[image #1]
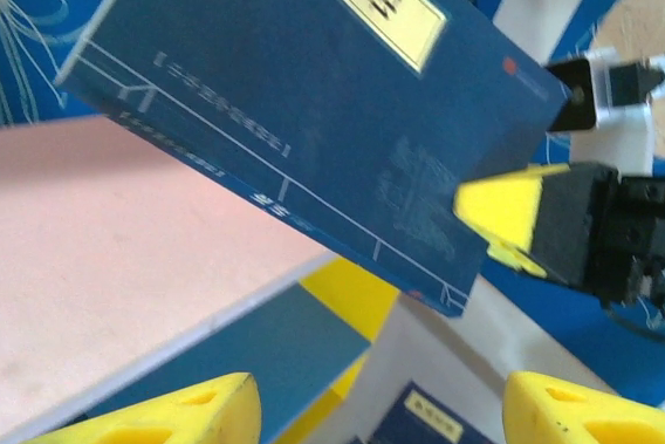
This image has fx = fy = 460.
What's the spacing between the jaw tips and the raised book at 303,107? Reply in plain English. 104 mm.
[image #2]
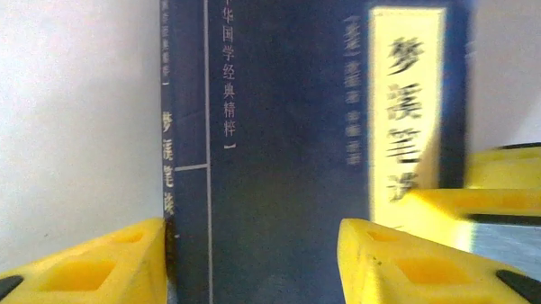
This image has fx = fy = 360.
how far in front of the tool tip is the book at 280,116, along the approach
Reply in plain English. 38 mm ahead.
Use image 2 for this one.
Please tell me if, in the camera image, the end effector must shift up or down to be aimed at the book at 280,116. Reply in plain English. Direction: up.
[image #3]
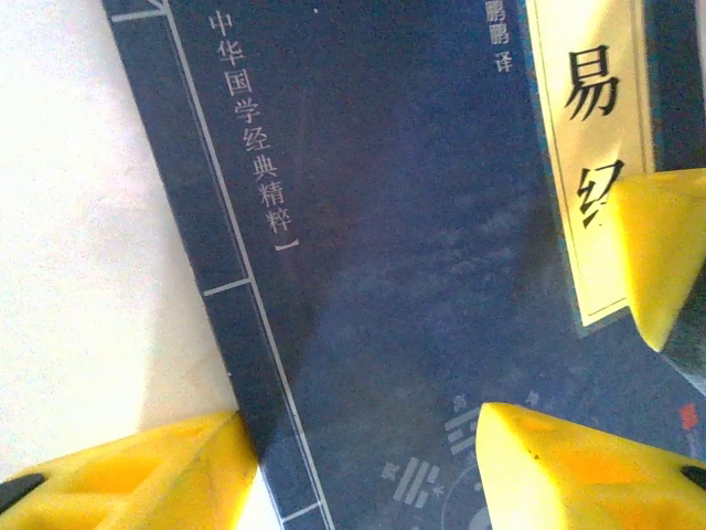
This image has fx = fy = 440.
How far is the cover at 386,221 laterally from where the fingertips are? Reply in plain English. Approximately 5 mm right.
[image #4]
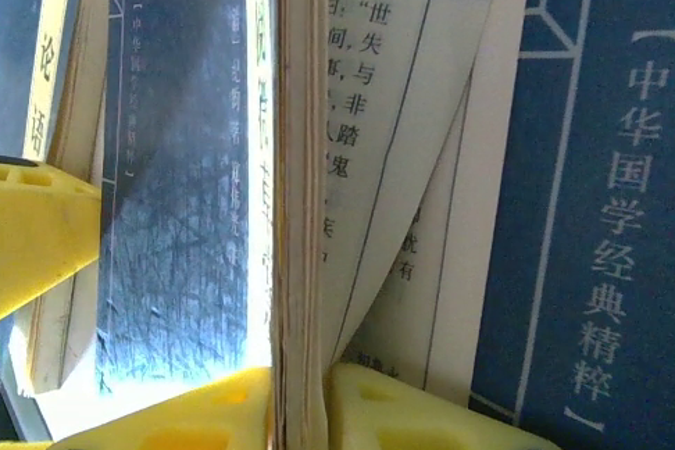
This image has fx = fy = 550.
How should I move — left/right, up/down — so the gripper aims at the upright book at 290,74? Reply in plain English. 3 mm left and 53 mm up.
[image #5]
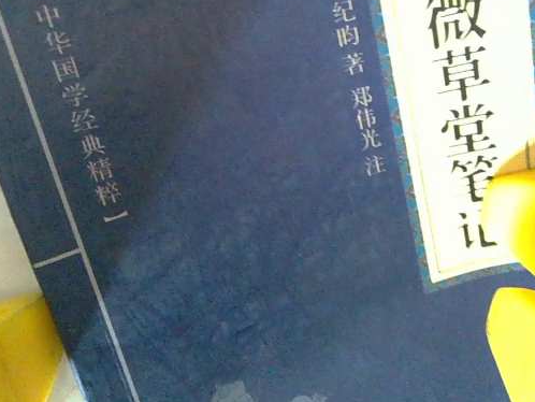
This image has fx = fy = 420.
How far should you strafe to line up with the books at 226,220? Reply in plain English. 11 mm left, approximately.
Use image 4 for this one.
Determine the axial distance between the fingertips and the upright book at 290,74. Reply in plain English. Something like 8 mm.
